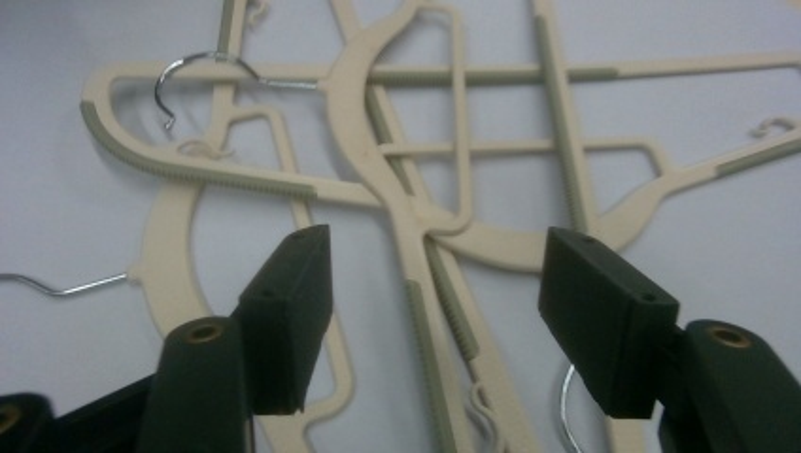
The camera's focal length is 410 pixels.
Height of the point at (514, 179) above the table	0 millimetres
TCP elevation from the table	65 millimetres
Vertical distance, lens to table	167 millimetres
